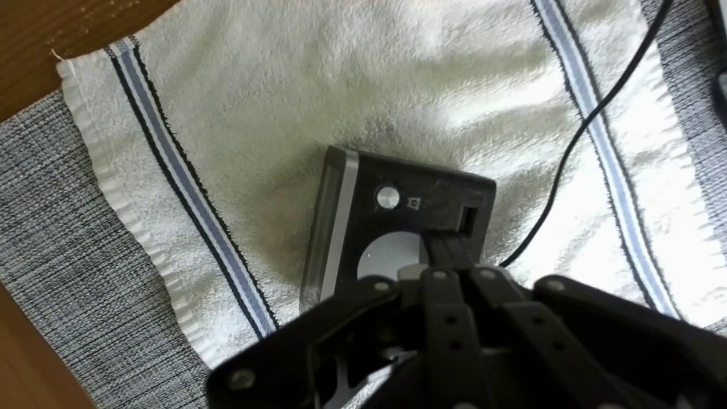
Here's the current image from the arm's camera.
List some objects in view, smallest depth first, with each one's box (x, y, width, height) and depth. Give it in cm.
black alarm clock: [300, 146, 196, 166], 18.2 cm
white striped towel: [58, 0, 669, 367], 23.9 cm
gray woven placemat: [0, 1, 727, 408], 25.3 cm

